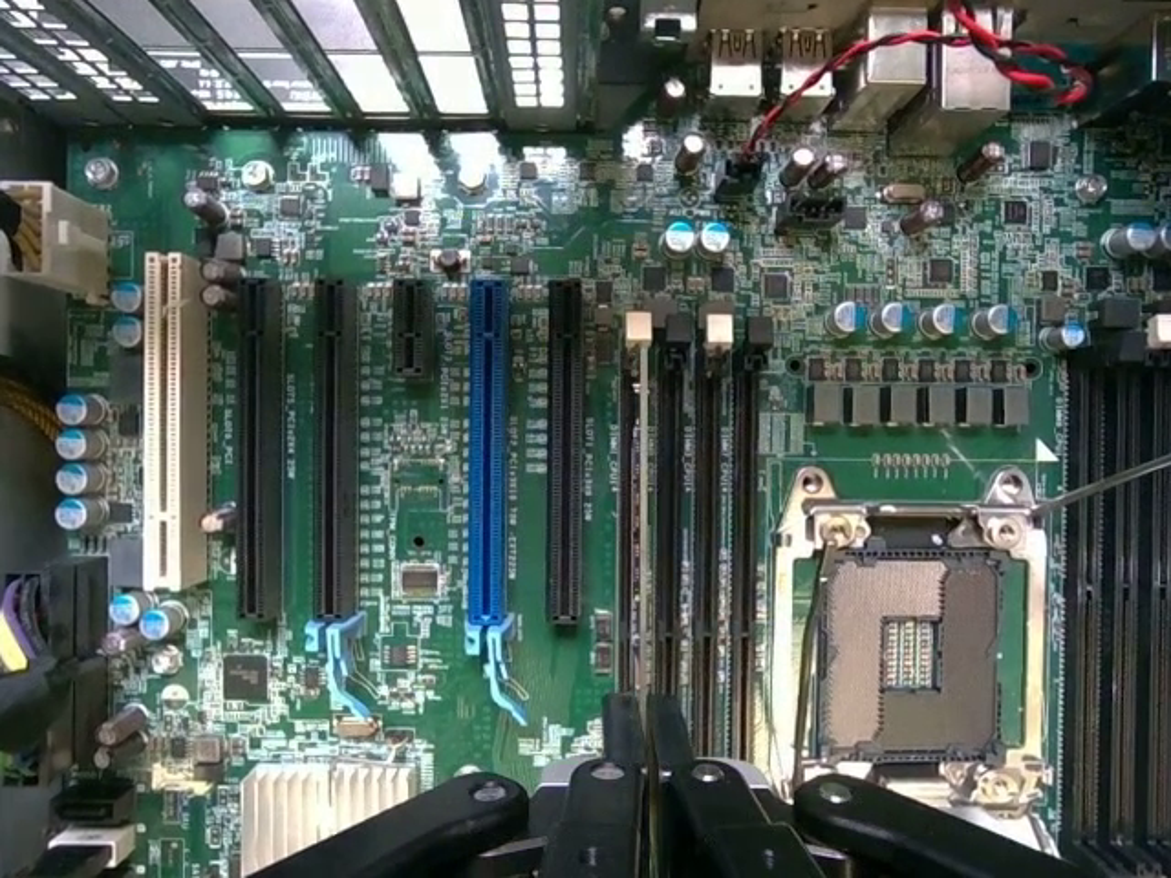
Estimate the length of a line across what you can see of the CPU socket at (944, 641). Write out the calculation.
Actual size ≈ 7.8 cm
Opposite edges: (773, 641), (1047, 641)
Size in pixels = 1047 − 773 = 274 px
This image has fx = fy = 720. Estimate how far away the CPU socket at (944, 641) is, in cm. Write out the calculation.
Distance = focal length × actual size ÷ size in pixels = 720 × 7.8 ÷ 274 = 20.5 cm
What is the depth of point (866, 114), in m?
0.187
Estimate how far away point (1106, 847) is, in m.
0.196
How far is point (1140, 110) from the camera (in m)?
0.191
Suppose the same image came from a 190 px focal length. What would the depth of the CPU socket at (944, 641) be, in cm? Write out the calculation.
Distance = focal length × actual size ÷ size in pixels = 190 × 7.8 ÷ 274 = 5.4 cm
